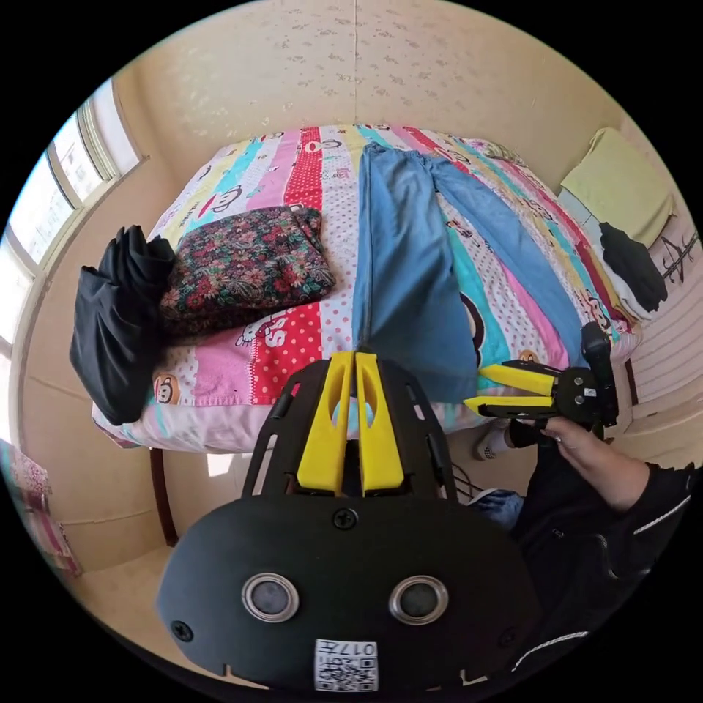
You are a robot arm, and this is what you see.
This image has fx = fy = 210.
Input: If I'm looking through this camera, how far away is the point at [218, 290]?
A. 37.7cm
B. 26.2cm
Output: B.
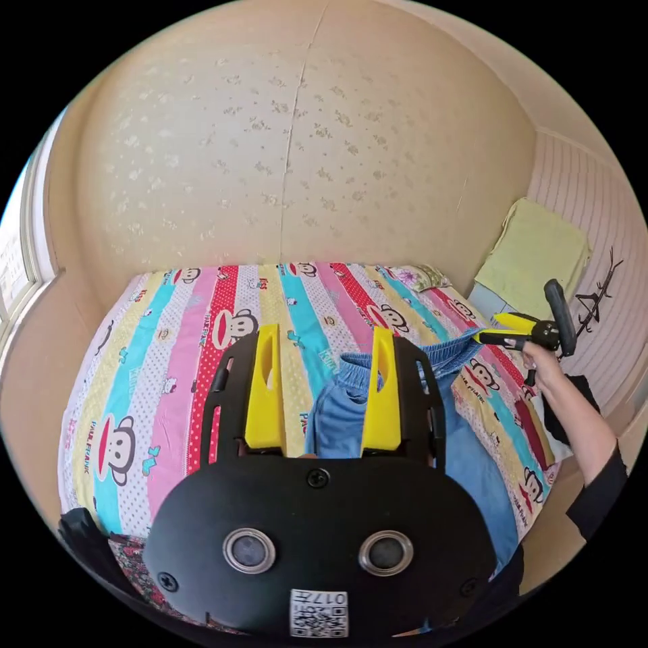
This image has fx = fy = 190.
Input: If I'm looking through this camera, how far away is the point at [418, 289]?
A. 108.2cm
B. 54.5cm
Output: A.
